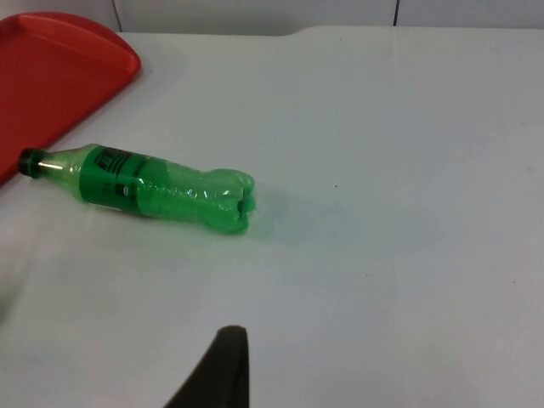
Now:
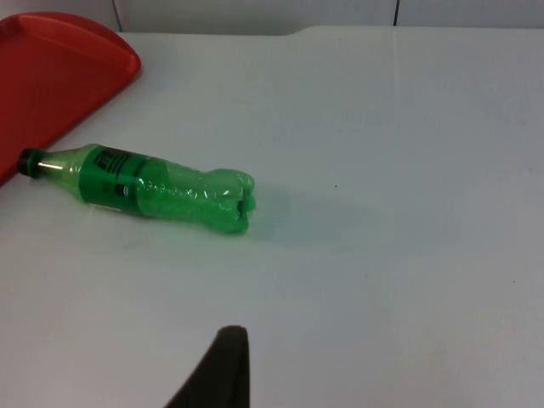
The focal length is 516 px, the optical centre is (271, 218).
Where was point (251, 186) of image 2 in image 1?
[251, 186]
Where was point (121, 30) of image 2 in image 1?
[121, 29]
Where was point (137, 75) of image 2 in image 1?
[137, 74]
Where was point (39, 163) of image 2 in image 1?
[39, 163]
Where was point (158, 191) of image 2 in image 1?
[158, 191]
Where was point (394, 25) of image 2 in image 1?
[394, 25]
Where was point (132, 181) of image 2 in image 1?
[132, 181]
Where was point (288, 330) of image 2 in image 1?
[288, 329]
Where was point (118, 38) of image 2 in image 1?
[118, 38]
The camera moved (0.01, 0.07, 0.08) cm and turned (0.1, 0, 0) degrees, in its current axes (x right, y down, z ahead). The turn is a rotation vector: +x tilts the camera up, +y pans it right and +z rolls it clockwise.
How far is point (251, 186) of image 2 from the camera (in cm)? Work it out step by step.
Same point in image 1: (251, 186)
Lens distortion: small
With the camera's turn undone = (251, 186) rotated by (-0.1, 0, 0) degrees = (251, 187)
Disparity in y = 187 - 186 = 1 px, too small to triangulate
Estimated depth ≈ 47.8 cm
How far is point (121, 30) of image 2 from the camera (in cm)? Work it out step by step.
Same point in image 1: (121, 29)
Lens distortion: small
With the camera's turn undone = (121, 29) rotated by (-0.1, 0, 0) degrees = (121, 30)
Disparity in x = 121 - 121 = 0 px, too small to triangulate
Estimated depth ≈ 76.6 cm
